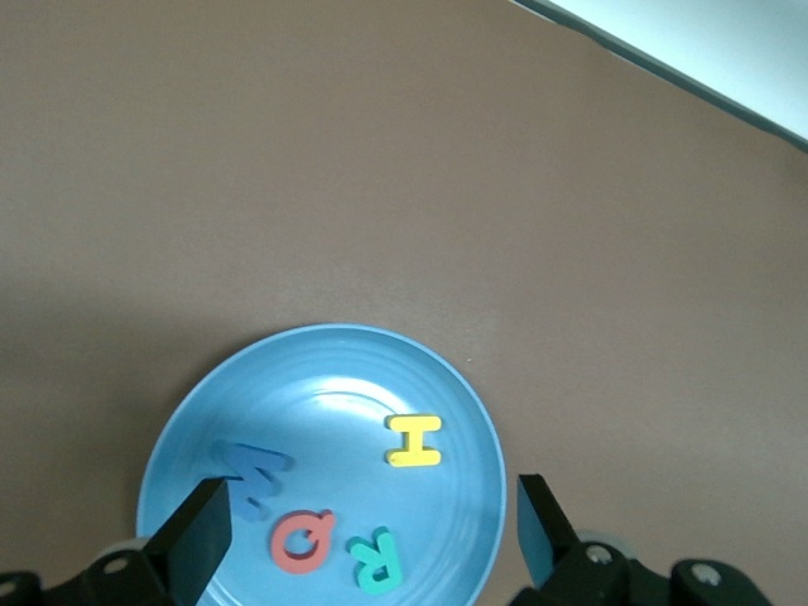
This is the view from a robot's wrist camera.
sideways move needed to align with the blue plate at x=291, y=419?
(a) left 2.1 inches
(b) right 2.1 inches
a
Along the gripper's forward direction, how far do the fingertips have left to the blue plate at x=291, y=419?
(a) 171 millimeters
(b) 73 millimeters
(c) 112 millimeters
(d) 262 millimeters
c
